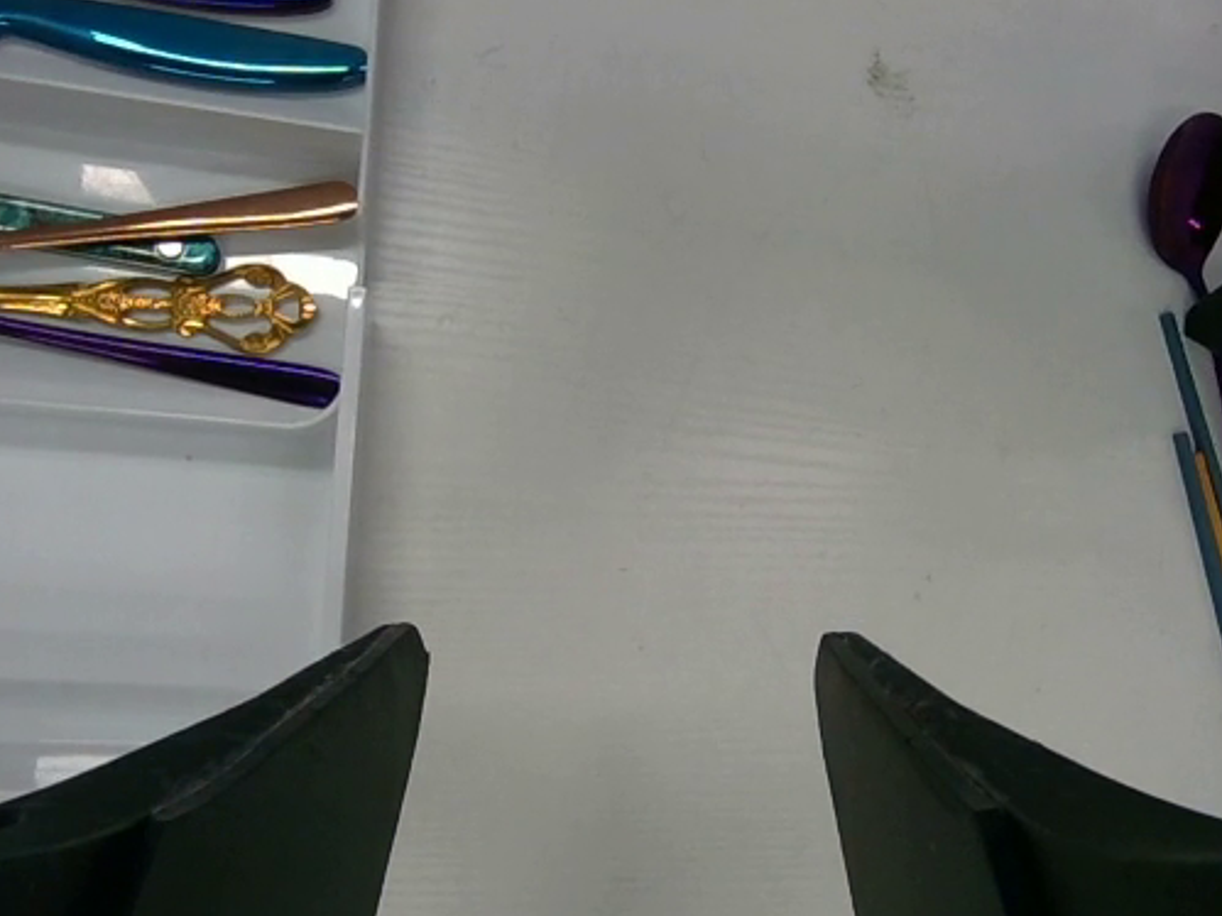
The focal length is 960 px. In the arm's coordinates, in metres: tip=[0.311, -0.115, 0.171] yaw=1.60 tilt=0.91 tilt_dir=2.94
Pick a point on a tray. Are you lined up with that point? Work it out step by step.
Tray: pixel (351, 500)
Where the gripper would land if lowered straight down: (499, 593)
Offset right in the picture ~ -0.044 m
Offset up in the picture ~ 0.028 m
Picture right, in the arm's axes = (cos(yaw), sin(yaw)) = (cos(1.60), sin(1.60)) = (-0.029, 1.000)
Picture up, in the arm's axes = (-sin(yaw), cos(yaw)) = (-1.000, -0.029)
Move = offset right * picture right + offset up * picture up = -0.044 * (-0.029, 1.000) + 0.028 * (-1.000, -0.029) = (-0.027, -0.045) m
New position = tip + move = (0.311, -0.115) + (-0.027, -0.045) = (0.284, -0.160) m
Distance to move = sqrt((-0.027)**2 + (-0.045)**2) = 0.052 m
Lined up (within 0.02 m)? 0.052 >= 0.02, so no
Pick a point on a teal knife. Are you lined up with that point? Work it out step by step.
Teal knife: pixel (131, 40)
Where the gripper would land if lowered straight down: (499, 593)
Offset right in the picture ~ -0.102 m
Offset up in the picture ~ 0.152 m
Picture right, in the arm's axes = (cos(yaw), sin(yaw)) = (cos(1.60), sin(1.60)) = (-0.029, 1.000)
Picture up, in the arm's axes = (-sin(yaw), cos(yaw)) = (-1.000, -0.029)
Move = offset right * picture right + offset up * picture up = -0.102 * (-0.029, 1.000) + 0.152 * (-1.000, -0.029) = (-0.149, -0.106) m
New position = tip + move = (0.311, -0.115) + (-0.149, -0.106) = (0.162, -0.221) m
Distance to move = sqrt((-0.149)**2 + (-0.106)**2) = 0.183 m
Lined up (within 0.02 m)? 0.183 >= 0.02, so no
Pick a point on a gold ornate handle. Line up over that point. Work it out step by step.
Gold ornate handle: pixel (189, 309)
Where the gripper would land if lowered straight down: (499, 593)
Offset right in the picture ~ -0.088 m
Offset up in the picture ~ 0.081 m
Picture right, in the arm's axes = (cos(yaw), sin(yaw)) = (cos(1.60), sin(1.60)) = (-0.029, 1.000)
Picture up, in the arm's axes = (-sin(yaw), cos(yaw)) = (-1.000, -0.029)
Move = offset right * picture right + offset up * picture up = -0.088 * (-0.029, 1.000) + 0.081 * (-1.000, -0.029) = (-0.078, -0.090) m
New position = tip + move = (0.311, -0.115) + (-0.078, -0.090) = (0.233, -0.205) m
Distance to move = sqrt((-0.078)**2 + (-0.090)**2) = 0.119 m
Lined up before the move (within 0.02 m)? 0.119 >= 0.02, so no
